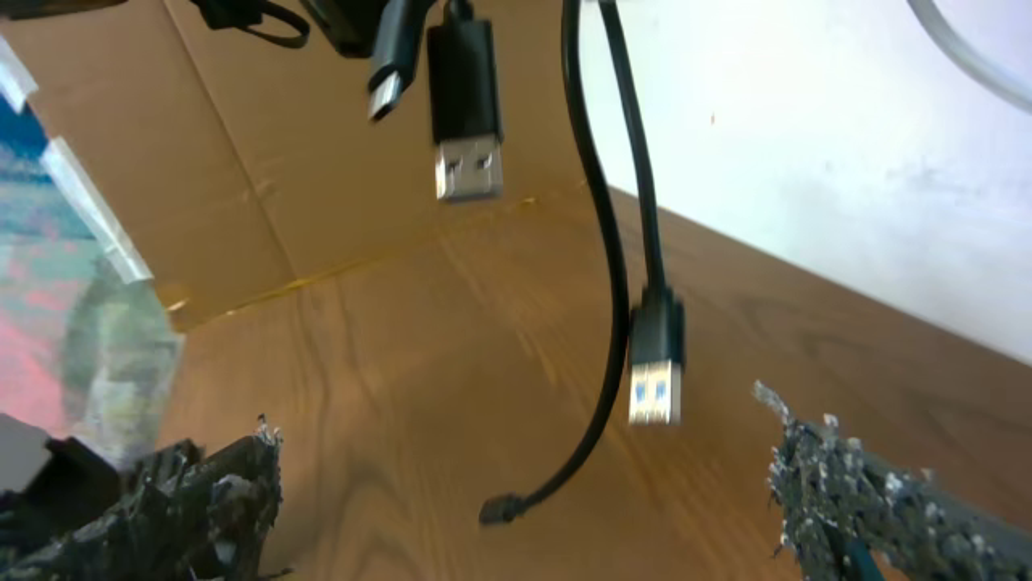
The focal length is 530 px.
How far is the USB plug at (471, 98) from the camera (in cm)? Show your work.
Physical span ~ 1.4 cm
Opposite edges: (430, 102), (498, 97)
Span in pixels = sqrt((498 - 430)**2 + (102 - 97)**2) = 68 px
Distance = focal length * physical span / span in pixels = 530 * 1.4 / 68 = 10.9 cm
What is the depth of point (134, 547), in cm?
6.3
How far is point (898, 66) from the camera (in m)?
0.457
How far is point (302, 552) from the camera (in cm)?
45.1
